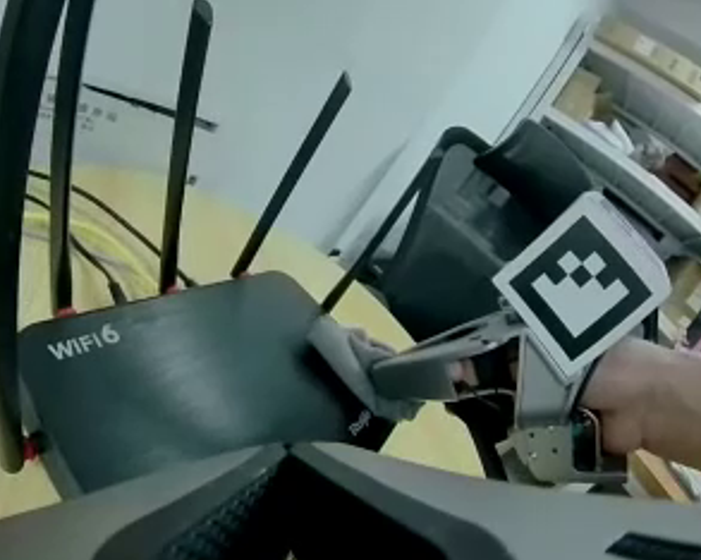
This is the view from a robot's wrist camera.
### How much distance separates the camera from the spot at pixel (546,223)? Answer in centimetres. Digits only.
94.6

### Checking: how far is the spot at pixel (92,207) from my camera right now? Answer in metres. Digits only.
0.302

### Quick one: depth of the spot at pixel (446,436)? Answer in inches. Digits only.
15.2

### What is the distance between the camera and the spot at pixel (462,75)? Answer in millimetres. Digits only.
844

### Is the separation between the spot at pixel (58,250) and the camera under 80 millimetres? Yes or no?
No.

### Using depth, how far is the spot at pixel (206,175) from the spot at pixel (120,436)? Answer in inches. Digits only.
17.3

